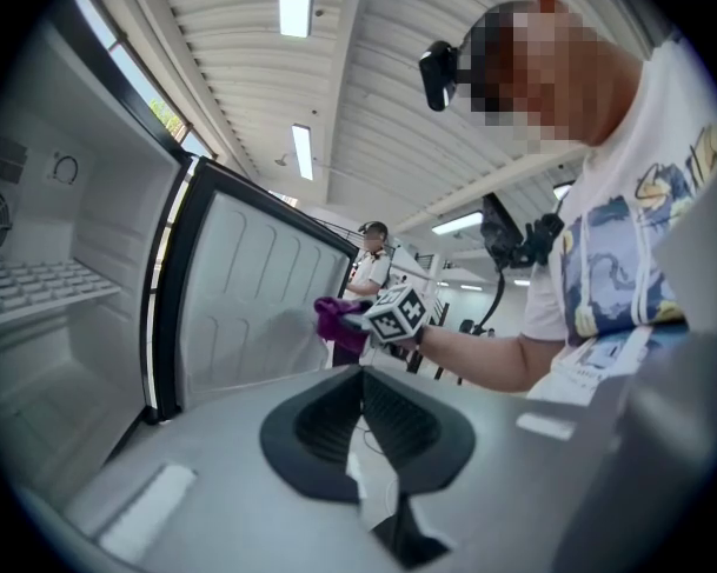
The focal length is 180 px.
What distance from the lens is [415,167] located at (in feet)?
6.45

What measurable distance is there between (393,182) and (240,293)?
2812 millimetres

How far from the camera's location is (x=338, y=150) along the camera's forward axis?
2.03 metres

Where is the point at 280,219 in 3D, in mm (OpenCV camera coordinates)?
(-138, -118, 285)

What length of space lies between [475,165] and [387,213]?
216.2 centimetres

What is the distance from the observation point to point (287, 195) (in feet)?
11.67

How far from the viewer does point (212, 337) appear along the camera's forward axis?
235 mm

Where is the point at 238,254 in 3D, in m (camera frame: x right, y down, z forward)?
(-0.191, -0.049, 0.246)

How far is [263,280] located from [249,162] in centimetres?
399.6

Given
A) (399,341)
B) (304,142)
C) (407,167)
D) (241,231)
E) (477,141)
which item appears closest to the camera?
(241,231)

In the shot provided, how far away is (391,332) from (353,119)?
87.16 inches

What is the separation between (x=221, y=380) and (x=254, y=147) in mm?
3616

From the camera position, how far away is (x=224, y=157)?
221.5cm

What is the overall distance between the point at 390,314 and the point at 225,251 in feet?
0.89

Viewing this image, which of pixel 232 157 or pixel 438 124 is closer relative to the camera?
pixel 438 124

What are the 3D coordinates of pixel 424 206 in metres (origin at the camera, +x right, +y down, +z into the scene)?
(1.151, -1.392, 2.802)

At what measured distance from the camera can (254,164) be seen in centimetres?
284.7

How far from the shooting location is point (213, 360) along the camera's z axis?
9.45 inches

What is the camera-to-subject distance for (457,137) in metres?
1.27

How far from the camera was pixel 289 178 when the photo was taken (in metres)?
3.21

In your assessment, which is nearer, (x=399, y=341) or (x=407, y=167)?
(x=399, y=341)

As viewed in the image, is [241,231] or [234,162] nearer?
[241,231]

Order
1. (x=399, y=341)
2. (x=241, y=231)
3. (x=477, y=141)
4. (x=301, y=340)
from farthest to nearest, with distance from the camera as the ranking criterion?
(x=477, y=141) → (x=301, y=340) → (x=399, y=341) → (x=241, y=231)
